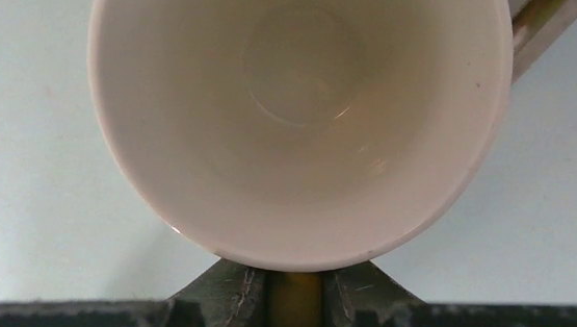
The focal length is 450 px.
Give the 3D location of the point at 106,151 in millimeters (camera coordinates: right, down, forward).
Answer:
(-101, -7, 251)

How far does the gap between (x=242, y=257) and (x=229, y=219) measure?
1.1 centimetres

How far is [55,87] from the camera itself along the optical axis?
0.238m

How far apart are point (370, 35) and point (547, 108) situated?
146mm

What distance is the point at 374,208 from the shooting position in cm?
10.2

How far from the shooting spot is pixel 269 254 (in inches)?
3.64

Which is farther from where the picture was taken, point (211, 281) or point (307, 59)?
point (307, 59)

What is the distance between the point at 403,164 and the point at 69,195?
0.219 metres

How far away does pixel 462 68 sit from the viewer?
99mm

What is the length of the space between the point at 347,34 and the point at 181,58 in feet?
0.201

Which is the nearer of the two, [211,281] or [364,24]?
[211,281]

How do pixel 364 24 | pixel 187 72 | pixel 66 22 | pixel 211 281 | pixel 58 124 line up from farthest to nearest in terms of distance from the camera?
1. pixel 58 124
2. pixel 66 22
3. pixel 364 24
4. pixel 187 72
5. pixel 211 281

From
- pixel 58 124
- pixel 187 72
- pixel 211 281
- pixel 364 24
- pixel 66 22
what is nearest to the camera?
pixel 211 281

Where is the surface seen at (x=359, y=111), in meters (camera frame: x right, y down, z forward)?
(0.023, -0.017, 0.144)

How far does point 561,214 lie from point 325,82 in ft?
0.610

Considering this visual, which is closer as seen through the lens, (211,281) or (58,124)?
(211,281)

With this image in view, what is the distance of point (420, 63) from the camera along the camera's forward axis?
115 mm

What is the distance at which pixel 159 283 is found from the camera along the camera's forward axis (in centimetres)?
28.4

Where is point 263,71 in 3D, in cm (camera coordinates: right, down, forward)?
(-0.8, -3.1, 15.3)

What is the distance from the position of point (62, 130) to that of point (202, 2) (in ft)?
0.563

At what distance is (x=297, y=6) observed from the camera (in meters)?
0.142

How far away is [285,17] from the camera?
0.145 meters

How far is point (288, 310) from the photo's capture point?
99mm
